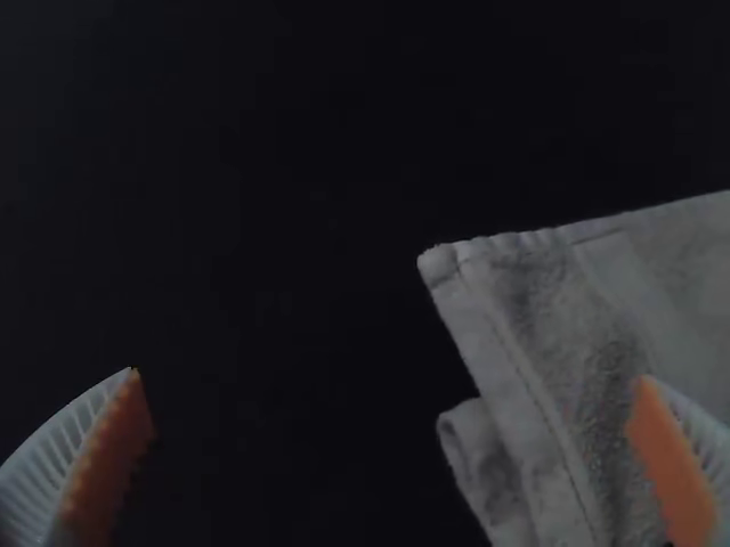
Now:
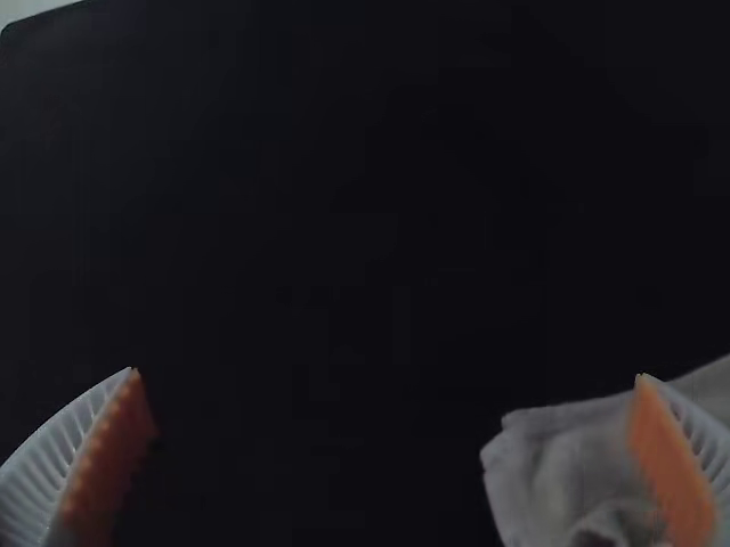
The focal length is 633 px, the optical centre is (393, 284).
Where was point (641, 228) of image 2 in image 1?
[566, 32]
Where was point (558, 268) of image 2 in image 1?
[454, 72]
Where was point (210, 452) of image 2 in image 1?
[2, 343]
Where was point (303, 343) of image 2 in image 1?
[113, 184]
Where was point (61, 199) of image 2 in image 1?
out of view
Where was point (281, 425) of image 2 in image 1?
[80, 297]
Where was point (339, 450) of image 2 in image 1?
[151, 326]
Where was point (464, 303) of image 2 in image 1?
[325, 117]
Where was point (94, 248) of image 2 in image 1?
out of view
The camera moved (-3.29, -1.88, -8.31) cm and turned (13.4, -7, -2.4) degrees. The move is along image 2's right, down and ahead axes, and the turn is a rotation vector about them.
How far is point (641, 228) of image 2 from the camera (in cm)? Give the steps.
Same point in image 1: (566, 32)
Lens distortion: too large to triangulate
Depth ≈ 37.6 cm
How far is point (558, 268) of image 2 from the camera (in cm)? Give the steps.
Same point in image 1: (454, 72)
Lens distortion: too large to triangulate
Depth ≈ 35.1 cm
